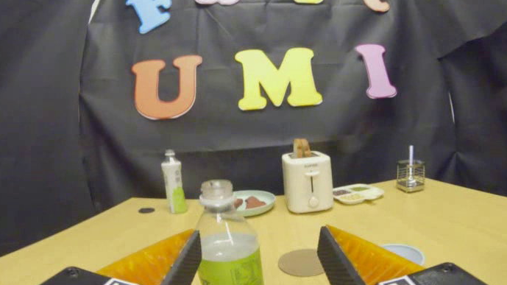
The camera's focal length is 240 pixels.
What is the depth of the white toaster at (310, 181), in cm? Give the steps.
True size ≈ 12.4 cm
Edge pixels: (284, 183), (331, 180)
Size in the image = sqrt((331 - 284)^2 + (183 - 180)^2) = 47 px
Depth = focal length * true size / size in the image = 240 * 12.4 / 47 = 63.3 cm
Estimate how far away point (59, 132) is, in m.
0.701
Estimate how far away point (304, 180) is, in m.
0.589
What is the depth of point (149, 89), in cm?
91.4
